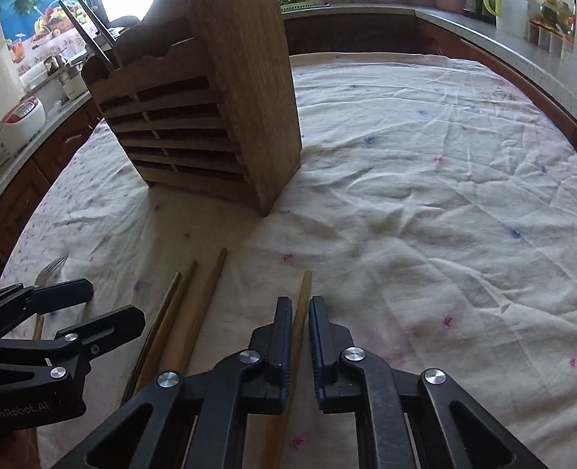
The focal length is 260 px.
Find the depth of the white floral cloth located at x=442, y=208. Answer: 14.6 centimeters.
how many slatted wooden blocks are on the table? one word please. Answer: one
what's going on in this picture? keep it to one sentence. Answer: a black gripper is over a thin wooden stick on a table with a white floral cloth, with a slatted wooden block and more sticks nearby and kitchen counters in the background.
